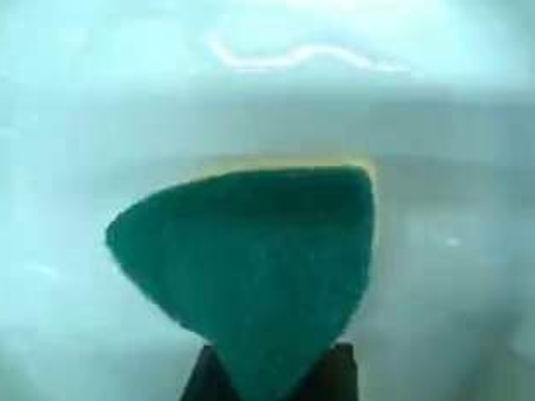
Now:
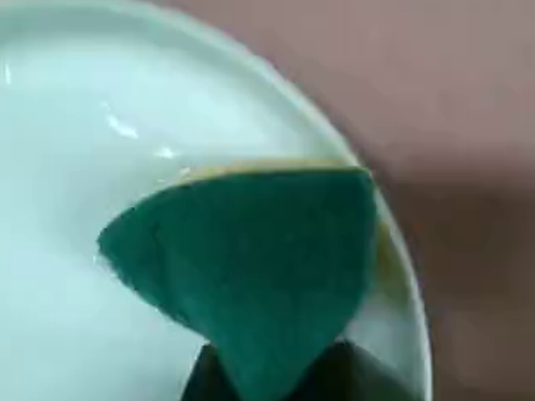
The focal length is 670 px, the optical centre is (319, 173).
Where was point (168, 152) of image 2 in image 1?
[310, 3]
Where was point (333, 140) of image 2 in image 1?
out of view
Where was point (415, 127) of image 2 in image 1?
out of view
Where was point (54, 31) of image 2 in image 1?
out of view
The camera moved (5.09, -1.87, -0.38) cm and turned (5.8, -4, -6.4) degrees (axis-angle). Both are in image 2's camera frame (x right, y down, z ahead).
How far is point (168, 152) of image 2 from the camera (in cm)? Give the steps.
Same point in image 1: (310, 3)
Lens distortion: small
Without the rotation = (310, 3) rotated by (-5.8, 4, 6.4) degrees = (371, 76)
Parallax in x = 371 - 168 = 203 px
Pixels from centre = 371 - 319 = 52 px
Depth = (focal length * move right - pixels from centre * move ahead) / parallax = (670 * 5.09 - 52 * (-0.38)) / 203 = (3410.3 - (-19.76)) / 203 = 3430.06 / 203 = 16.9 cm
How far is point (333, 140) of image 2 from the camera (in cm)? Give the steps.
Same point in image 1: out of view, so can't triangulate
Depth by eye: about 14.7 cm
